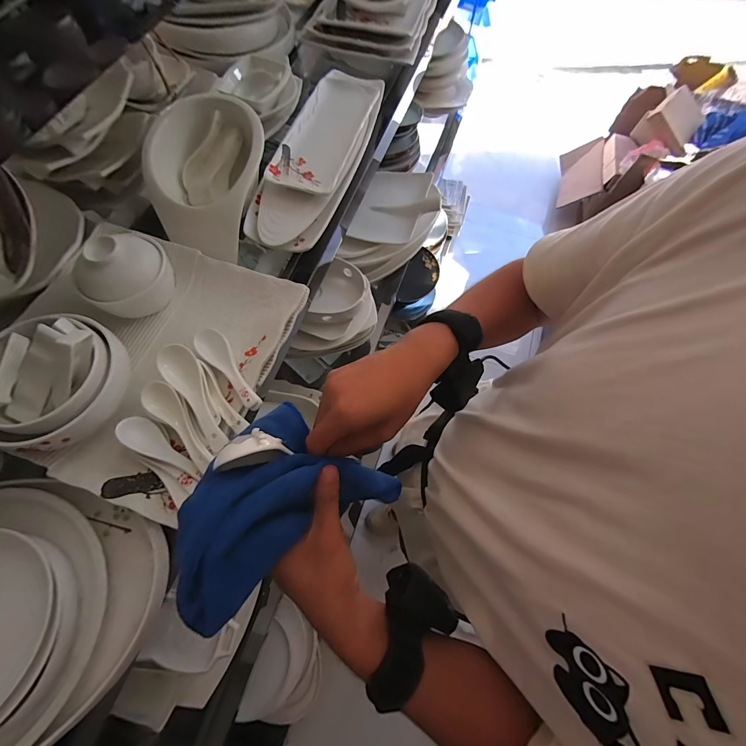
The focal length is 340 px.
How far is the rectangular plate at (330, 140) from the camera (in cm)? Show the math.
Endpoints: (359, 78), (292, 189)
Actual span ≈ 23.3 cm
Span in pixels = √((359 − 292)² + (189 − 78)²) = 130 px
Depth = focal length × actual span ÷ span in pixels = 340 × 23.3 ÷ 130 = 60.9 cm
